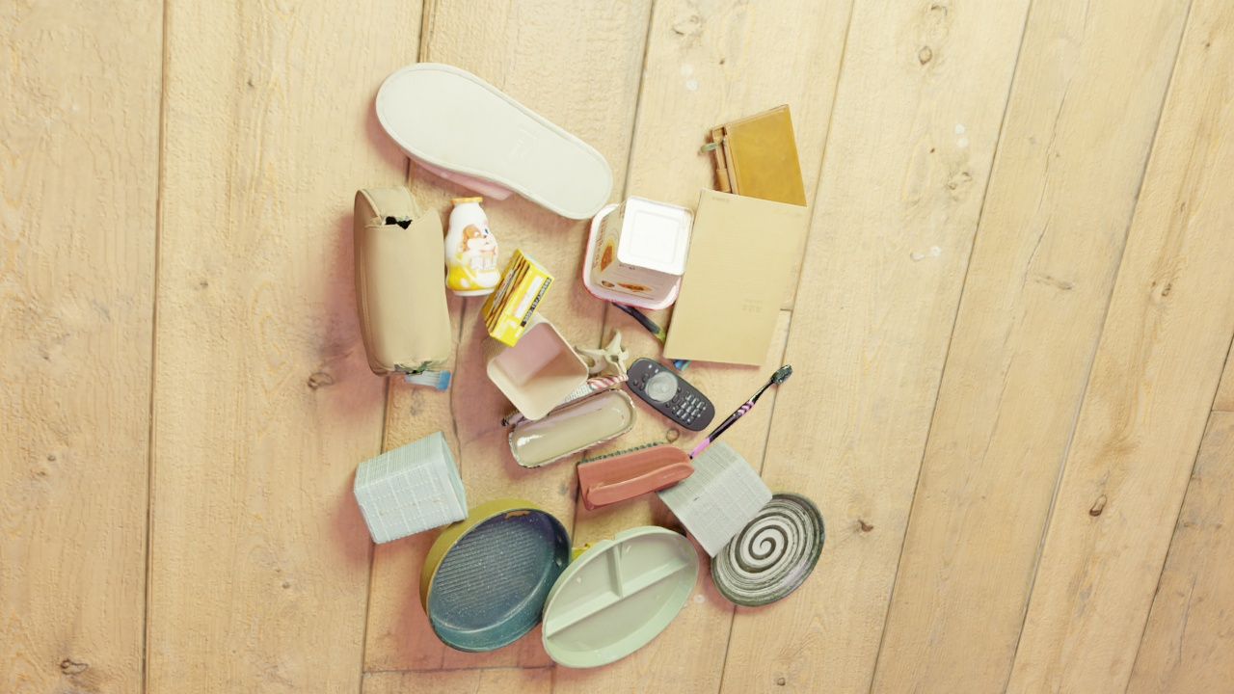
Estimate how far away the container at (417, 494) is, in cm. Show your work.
Edge pixels: (359, 510), (458, 472)
Actual span ≈ 12.4 cm
Span in the image = √((458 − 359)² + (510 − 472)²) = 106 px
Focal length ≈ 880 px
Depth = focal length × actual span ÷ span in the image = 880 × 12.4 ÷ 106 = 102.9 cm
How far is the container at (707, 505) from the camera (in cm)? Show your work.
Edge pixels: (684, 528), (750, 464)
Actual span ≈ 11.8 cm
Span in the image = √((750 − 684)² + (528 − 464)²) = 92 px
Depth = focal length × actual span ÷ span in the image = 880 × 11.8 ÷ 92 = 112.9 cm
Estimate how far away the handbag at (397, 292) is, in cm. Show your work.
Edge pixels: (393, 186), (409, 374)
Actual span ≈ 20.1 cm
Span in the image = √((409 − 393)² + (374 − 186)²) = 189 px
Depth = focal length × actual span ÷ span in the image = 880 × 20.1 ÷ 189 = 93.6 cm
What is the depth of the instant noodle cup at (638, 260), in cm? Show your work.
Edge pixels: (648, 199), (625, 304)
Actual span ≈ 12.1 cm
Span in the image = √((648 − 625)² + (304 − 199)²) = 107 px
Depth = focal length × actual span ÷ span in the image = 880 × 12.1 ÷ 107 = 99.5 cm
